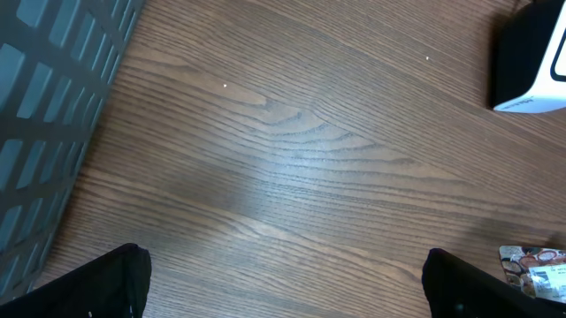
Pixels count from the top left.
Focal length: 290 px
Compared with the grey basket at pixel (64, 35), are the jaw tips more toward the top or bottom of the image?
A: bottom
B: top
A
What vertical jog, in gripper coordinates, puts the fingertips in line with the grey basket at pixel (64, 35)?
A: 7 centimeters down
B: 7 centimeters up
B
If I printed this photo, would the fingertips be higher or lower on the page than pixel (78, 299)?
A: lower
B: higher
B
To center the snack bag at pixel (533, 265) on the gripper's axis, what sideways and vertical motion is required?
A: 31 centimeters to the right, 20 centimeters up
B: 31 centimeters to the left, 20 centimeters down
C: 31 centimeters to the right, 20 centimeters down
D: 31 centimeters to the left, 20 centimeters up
C
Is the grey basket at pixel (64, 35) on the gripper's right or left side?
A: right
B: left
B
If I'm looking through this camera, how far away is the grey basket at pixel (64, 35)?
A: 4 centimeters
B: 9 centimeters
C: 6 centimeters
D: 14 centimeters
D
